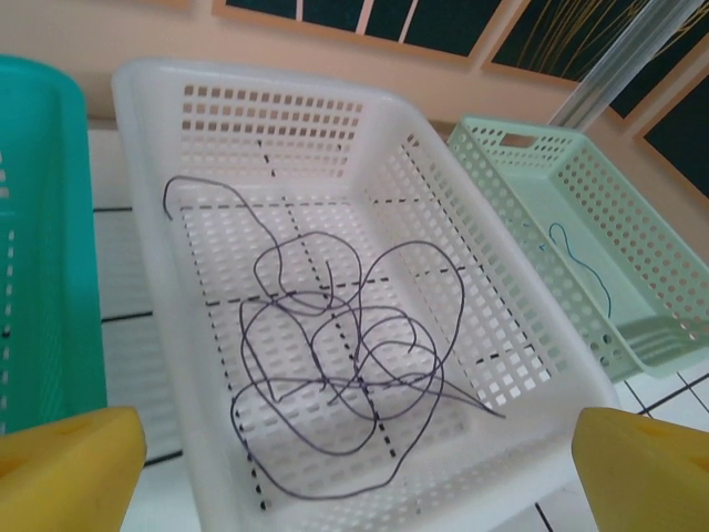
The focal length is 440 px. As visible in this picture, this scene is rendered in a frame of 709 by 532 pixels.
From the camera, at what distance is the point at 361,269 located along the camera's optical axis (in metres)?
0.408

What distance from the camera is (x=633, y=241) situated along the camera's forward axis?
1.918 ft

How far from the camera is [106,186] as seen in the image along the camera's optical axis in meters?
0.358

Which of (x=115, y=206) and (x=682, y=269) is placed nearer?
(x=115, y=206)

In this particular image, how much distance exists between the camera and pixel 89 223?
214 millimetres

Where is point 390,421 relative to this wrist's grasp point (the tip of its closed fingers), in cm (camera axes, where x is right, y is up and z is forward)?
(2.7, -8.0, 23.2)

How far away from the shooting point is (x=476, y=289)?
37.2 cm

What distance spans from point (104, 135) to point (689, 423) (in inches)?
25.66

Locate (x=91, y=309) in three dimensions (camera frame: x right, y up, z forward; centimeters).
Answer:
(-11.4, -1.8, 19.0)

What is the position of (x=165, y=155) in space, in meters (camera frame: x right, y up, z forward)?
(-0.150, 0.091, 0.350)

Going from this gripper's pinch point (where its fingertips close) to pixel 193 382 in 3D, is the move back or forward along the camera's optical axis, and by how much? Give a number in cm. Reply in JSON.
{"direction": "forward", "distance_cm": 9.4}

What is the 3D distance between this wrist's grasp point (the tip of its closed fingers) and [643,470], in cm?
5.2

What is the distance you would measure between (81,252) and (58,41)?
0.267m

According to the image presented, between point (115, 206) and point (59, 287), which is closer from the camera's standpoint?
point (59, 287)

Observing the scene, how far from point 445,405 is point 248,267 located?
0.195m

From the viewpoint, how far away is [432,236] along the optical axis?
40.1cm

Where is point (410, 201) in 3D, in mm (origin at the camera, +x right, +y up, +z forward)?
(56, 64, 420)

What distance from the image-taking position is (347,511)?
27.8 cm

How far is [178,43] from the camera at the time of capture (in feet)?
1.310

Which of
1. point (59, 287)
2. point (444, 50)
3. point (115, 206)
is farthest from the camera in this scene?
point (444, 50)

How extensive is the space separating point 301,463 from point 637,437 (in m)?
0.244

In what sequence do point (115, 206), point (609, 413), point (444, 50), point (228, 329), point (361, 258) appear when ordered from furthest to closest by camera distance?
point (444, 50), point (361, 258), point (115, 206), point (228, 329), point (609, 413)

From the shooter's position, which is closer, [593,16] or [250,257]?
[250,257]

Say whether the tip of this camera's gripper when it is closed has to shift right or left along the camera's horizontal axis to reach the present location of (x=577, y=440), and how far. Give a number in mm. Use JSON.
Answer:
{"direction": "right", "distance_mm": 47}

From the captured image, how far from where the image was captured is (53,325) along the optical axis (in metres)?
0.212

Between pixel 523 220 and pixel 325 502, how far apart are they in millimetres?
322

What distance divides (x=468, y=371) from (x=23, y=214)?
0.360m
